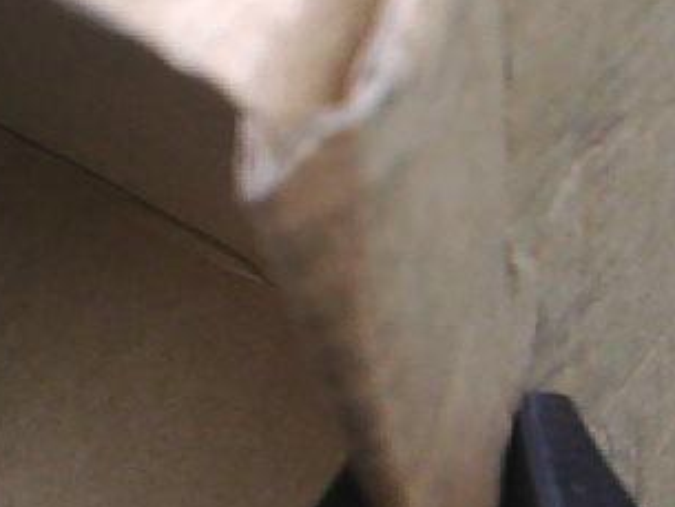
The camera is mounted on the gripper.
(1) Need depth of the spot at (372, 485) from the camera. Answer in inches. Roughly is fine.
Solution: 3
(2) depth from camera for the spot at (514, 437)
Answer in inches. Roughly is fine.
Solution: 4
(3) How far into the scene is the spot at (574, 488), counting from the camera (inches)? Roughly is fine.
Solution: 4
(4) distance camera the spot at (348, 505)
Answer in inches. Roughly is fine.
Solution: 4
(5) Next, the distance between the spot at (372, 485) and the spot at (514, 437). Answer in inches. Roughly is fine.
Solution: 1
